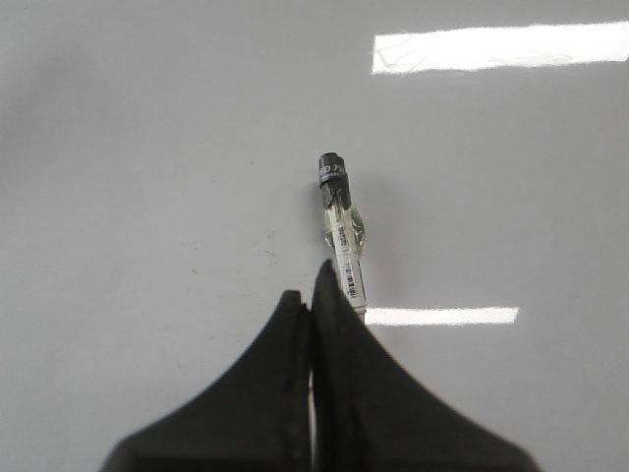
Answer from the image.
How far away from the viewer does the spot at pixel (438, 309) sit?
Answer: 345 mm
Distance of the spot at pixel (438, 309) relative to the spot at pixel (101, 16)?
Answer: 367 mm
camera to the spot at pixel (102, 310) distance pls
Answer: 348 mm
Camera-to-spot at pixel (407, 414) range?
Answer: 71 mm
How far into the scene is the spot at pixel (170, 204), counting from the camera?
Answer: 370 mm
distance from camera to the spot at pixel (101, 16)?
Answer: 416 mm
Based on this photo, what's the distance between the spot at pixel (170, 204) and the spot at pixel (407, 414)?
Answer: 326 mm
